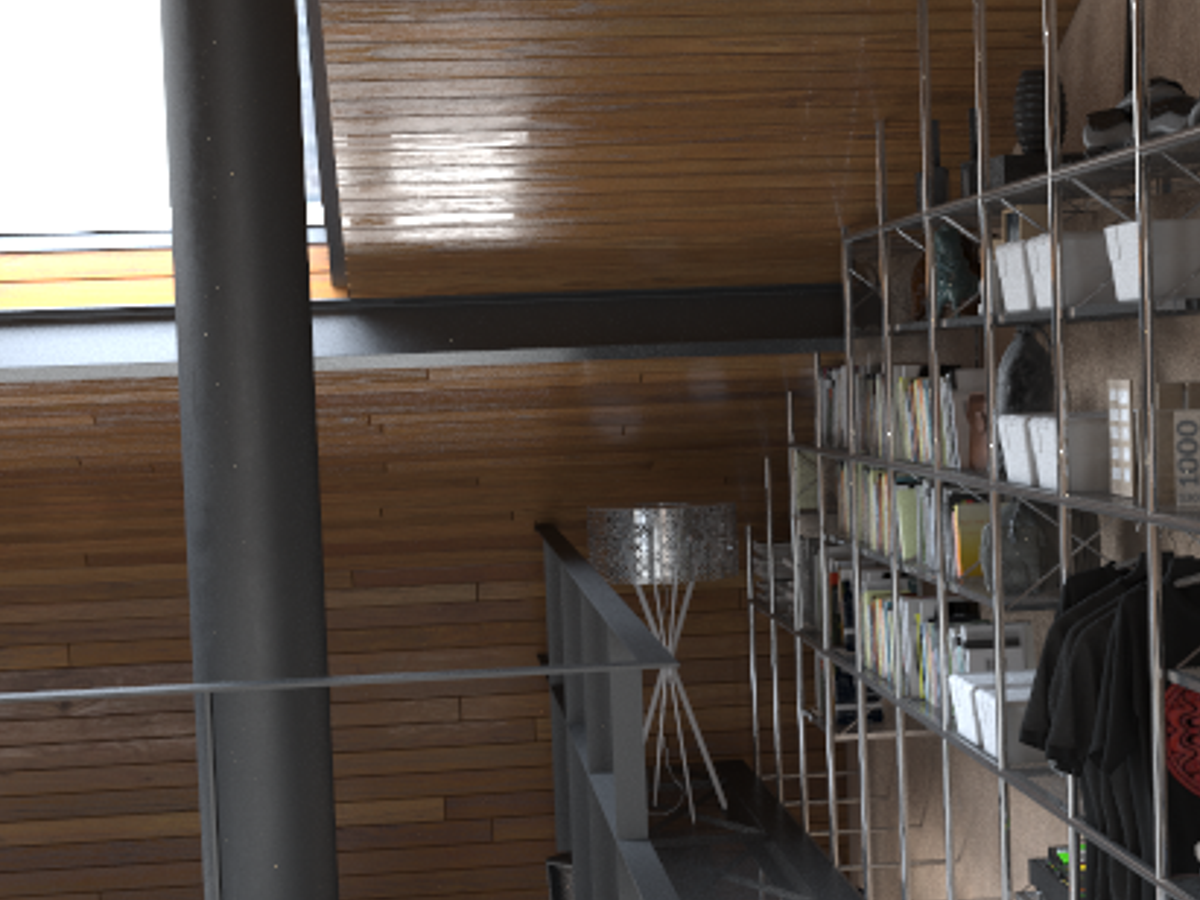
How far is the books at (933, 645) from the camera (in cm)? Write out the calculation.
Opposite edges: (938, 599), (922, 702)
Real size ~ 25.8 cm
Apparent size = sqrt((938 - 922)**2 + (702 - 599)**2) = 104 px
Focal length ~ 2590 px
Depth = focal length * real size / apparent size = 2590 * 25.8 / 104 = 642.5 cm
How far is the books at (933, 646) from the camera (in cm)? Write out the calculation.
Opposite edges: (958, 601), (931, 708)
Real size ~ 27.0 cm
Apparent size = sqrt((958 - 931)**2 + (708 - 601)**2) = 110 px
Depth = focal length * real size / apparent size = 2590 * 27.0 / 110 = 635.7 cm
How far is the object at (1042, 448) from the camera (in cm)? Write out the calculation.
Opposite edges: (1001, 470), (1123, 471)
Real size ~ 23.8 cm
Apparent size = sqrt((1123 - 1001)**2 + (471 - 470)**2) = 122 px
Depth = focal length * real size / apparent size = 2590 * 23.8 / 122 = 505.3 cm
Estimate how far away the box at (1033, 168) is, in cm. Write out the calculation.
Opposite edges: (982, 174), (1092, 165)
Real size ~ 23.0 cm
Apparent size = sqrt((1092 - 982)**2 + (174 - 165)**2) = 110 px
Depth = focal length * real size / apparent size = 2590 * 23.0 / 110 = 541.5 cm
